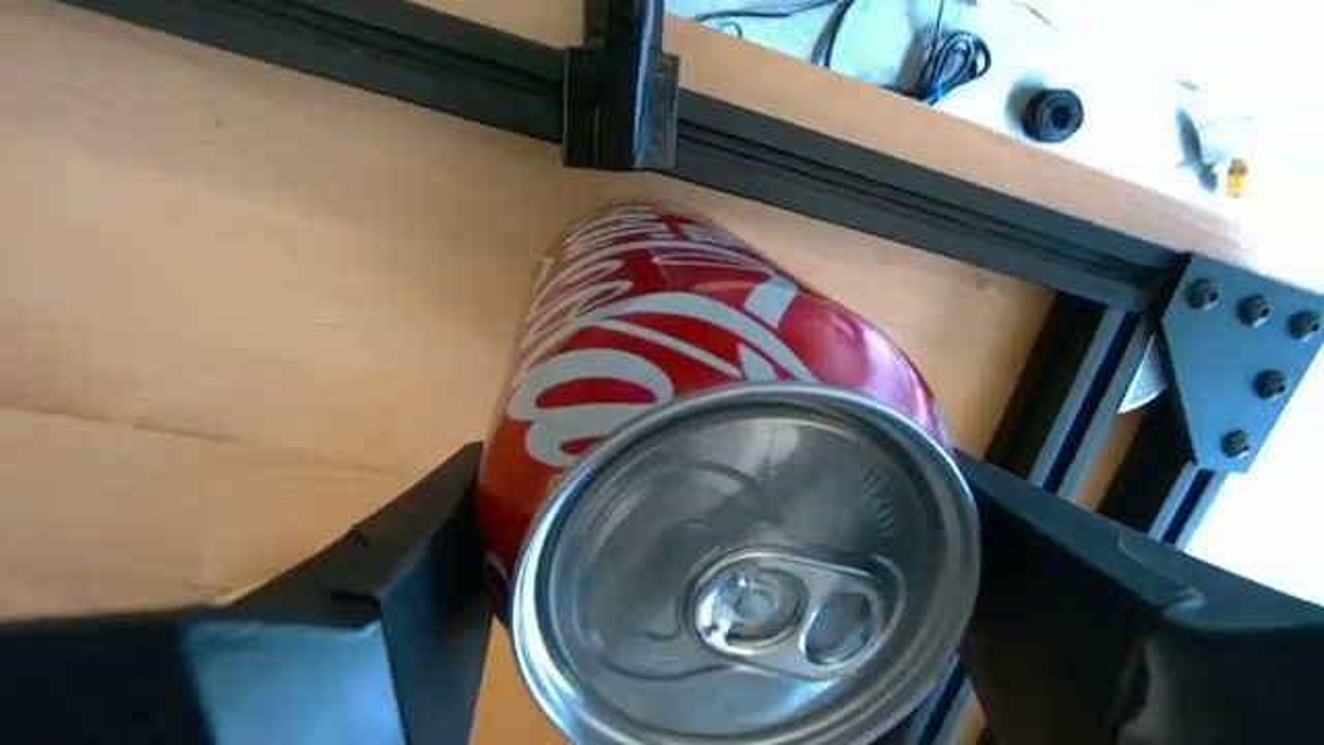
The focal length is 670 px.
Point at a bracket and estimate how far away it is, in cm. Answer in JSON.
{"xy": [1242, 342], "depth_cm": 19.5}
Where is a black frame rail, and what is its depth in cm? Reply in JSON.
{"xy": [828, 154], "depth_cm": 17.5}
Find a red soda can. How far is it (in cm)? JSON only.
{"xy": [683, 394], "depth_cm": 7.0}
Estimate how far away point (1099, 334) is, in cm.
19.6
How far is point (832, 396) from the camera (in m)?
0.072
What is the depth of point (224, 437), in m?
0.186
